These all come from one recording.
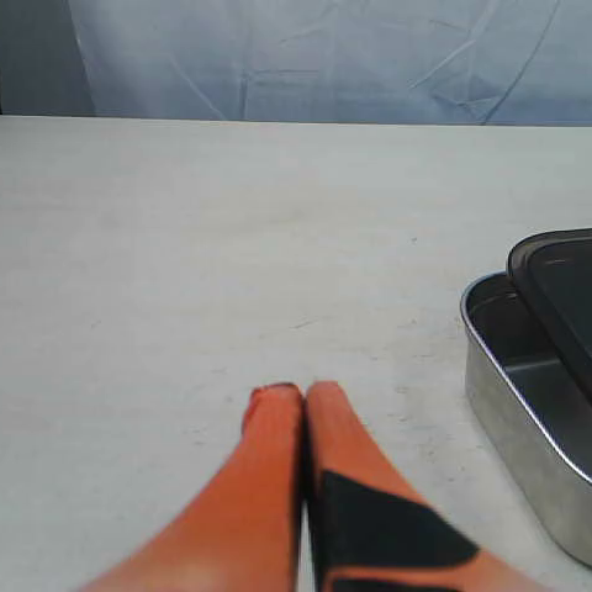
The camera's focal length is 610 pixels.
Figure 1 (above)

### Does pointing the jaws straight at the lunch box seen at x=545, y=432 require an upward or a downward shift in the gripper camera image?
Down

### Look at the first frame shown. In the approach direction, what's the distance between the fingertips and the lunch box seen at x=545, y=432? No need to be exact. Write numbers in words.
One hundred ten millimetres

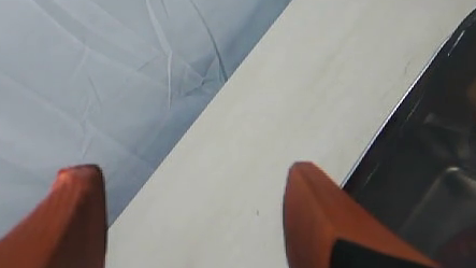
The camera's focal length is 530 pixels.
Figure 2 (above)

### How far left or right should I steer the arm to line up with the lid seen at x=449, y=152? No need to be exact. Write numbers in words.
Right by one hundred ninety millimetres

